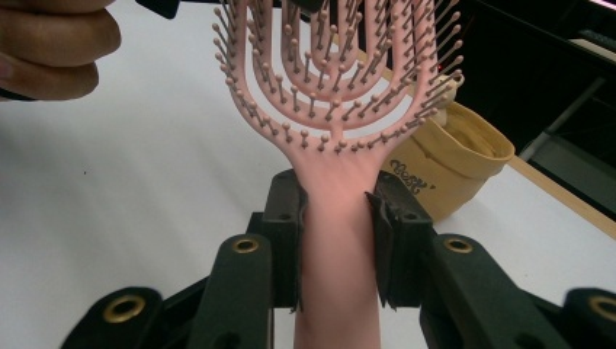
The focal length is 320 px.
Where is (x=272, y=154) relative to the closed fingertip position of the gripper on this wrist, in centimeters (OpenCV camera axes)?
(-3.8, -2.3, 15.1)

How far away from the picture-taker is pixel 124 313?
0.179ft

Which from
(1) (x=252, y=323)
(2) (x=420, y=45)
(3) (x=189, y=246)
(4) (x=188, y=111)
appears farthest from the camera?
(4) (x=188, y=111)

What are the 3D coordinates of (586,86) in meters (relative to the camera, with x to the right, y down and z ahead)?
(1.106, -0.348, 1.244)

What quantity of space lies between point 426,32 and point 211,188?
168mm

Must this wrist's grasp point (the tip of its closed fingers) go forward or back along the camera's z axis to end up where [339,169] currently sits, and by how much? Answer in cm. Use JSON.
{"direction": "back", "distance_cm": 1.9}

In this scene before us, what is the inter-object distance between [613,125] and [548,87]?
275mm

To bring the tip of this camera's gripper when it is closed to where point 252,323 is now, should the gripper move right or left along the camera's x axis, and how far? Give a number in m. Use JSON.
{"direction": "left", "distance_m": 0.017}

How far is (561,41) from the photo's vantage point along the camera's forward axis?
861 millimetres

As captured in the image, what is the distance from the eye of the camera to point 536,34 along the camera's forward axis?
89.3cm

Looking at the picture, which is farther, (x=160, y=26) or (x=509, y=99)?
(x=509, y=99)

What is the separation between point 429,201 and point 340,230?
166 mm

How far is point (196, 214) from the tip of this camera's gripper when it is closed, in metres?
0.118

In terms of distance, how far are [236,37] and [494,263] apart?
0.088m

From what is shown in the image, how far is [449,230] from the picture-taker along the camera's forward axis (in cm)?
26.0

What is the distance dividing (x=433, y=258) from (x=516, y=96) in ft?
5.672

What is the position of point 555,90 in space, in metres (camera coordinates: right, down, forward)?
(1.056, -0.355, 1.333)

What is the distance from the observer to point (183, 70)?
1.049ft

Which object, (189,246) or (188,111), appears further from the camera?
(188,111)

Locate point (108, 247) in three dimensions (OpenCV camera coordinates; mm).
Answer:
(-106, 39, 167)

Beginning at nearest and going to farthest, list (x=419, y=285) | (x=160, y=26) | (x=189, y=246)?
1. (x=419, y=285)
2. (x=189, y=246)
3. (x=160, y=26)

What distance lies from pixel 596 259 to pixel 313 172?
344mm

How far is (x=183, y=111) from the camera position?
27.1 centimetres

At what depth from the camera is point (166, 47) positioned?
344 mm

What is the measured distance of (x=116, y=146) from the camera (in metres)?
0.220

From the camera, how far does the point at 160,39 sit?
353 millimetres

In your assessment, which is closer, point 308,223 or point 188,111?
point 308,223
